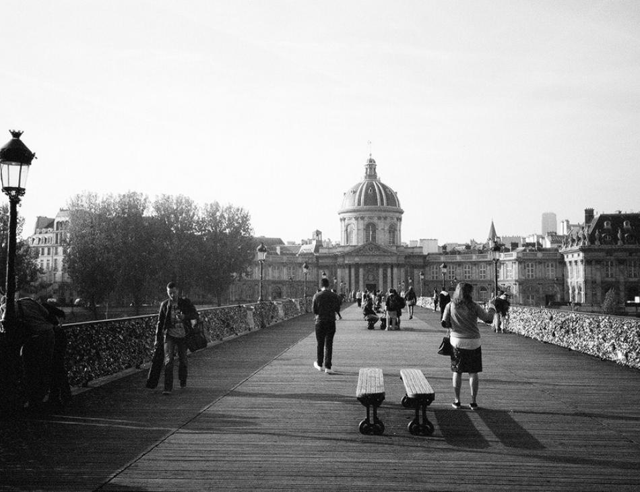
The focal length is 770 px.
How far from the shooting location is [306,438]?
931 cm

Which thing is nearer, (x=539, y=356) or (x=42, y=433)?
(x=42, y=433)

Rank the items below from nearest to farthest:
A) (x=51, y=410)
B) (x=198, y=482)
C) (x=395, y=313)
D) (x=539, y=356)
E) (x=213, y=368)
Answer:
(x=198, y=482)
(x=51, y=410)
(x=213, y=368)
(x=539, y=356)
(x=395, y=313)

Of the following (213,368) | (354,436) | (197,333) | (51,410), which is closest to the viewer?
(354,436)

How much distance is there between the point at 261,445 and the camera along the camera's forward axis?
894 centimetres

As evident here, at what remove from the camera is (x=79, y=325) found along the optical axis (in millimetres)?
14164

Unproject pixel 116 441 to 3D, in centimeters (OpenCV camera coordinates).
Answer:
(-244, 234, 920)

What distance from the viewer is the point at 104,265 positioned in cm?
6269

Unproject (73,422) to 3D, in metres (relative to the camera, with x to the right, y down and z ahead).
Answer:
(-3.34, 2.39, 10.34)

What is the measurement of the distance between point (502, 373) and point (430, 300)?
53650mm

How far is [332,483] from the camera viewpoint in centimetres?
731

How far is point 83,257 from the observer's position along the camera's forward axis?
62.7m

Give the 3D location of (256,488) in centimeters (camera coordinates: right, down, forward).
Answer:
(-60, 226, 716)

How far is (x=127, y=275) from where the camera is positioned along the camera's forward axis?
64.6m

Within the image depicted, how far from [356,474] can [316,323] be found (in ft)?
28.6

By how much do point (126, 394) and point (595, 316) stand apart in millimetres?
13113

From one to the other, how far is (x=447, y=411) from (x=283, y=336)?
16.6 meters

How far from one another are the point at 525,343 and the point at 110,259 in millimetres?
44231

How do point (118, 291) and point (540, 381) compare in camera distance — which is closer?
point (540, 381)

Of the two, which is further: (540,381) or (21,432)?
(540,381)

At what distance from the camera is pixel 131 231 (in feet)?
215

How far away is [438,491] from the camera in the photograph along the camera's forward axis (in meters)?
7.04

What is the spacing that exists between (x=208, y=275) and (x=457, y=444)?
230 ft
